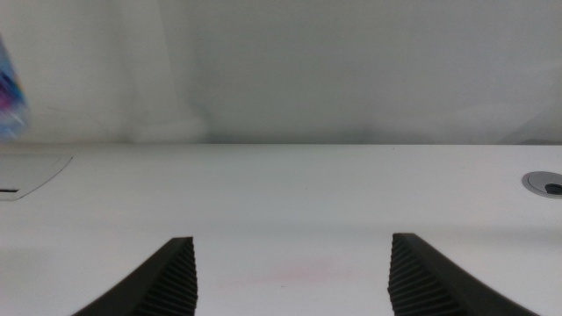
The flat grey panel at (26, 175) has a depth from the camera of 58.6 cm.
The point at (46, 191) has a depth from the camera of 53.8 cm.
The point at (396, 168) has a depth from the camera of 53.8 cm.
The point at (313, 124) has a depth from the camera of 60.2 cm.
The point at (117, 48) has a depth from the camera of 58.7 cm.
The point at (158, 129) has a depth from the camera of 64.9 cm.
